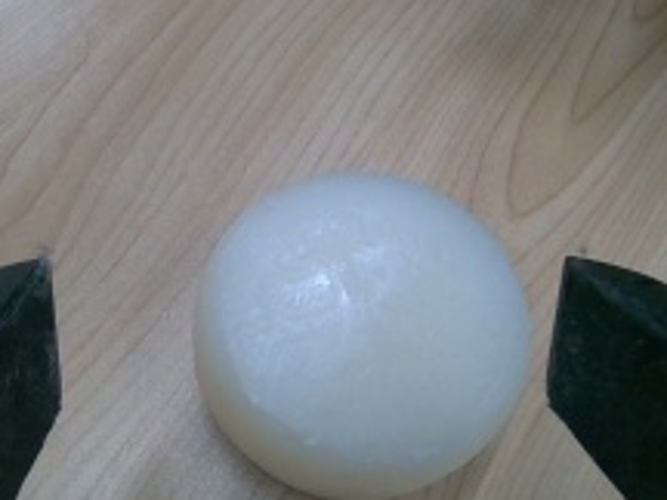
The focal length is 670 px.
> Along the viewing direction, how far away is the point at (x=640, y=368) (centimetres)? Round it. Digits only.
8
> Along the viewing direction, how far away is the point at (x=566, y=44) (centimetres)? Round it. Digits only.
22
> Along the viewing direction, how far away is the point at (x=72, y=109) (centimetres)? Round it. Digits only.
19
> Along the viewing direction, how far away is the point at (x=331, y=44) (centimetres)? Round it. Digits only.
21
